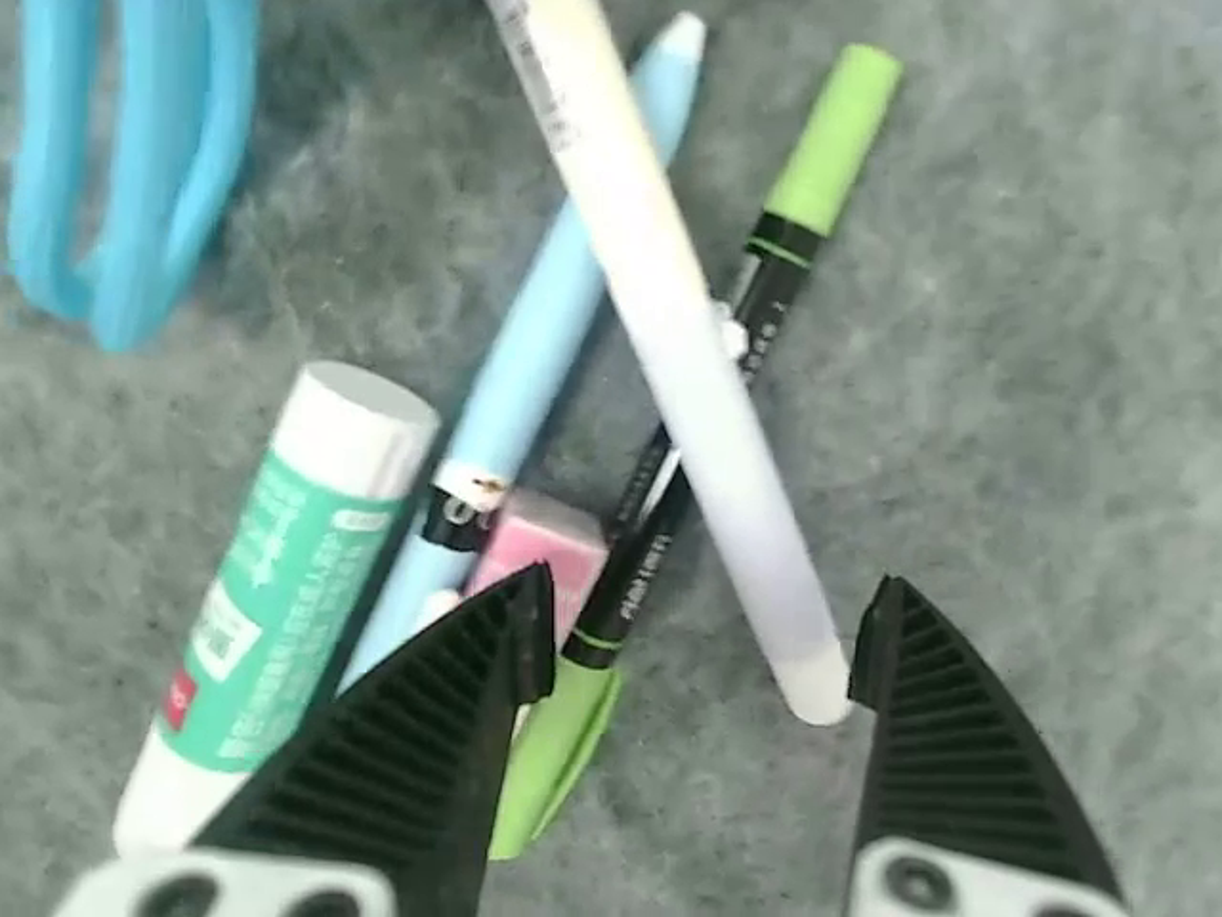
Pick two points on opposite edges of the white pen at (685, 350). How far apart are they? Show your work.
Real size ≈ 1.2 cm
Opposite edges: (642, 369), (722, 336)
Size in the image = √((722 − 642)² + (369 − 336)²) = 87 px
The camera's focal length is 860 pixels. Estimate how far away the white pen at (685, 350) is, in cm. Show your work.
Distance from the camera = focal length × real size ÷ size in the image = 860 × 1.2 ÷ 87 = 11.9 cm
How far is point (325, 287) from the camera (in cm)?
12.7
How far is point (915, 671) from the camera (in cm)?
10.5
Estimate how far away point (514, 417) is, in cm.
12.6
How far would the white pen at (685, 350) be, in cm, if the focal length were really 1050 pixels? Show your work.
Distance from the camera = focal length × real size ÷ size in the image = 1050 × 1.2 ÷ 87 = 14.5 cm
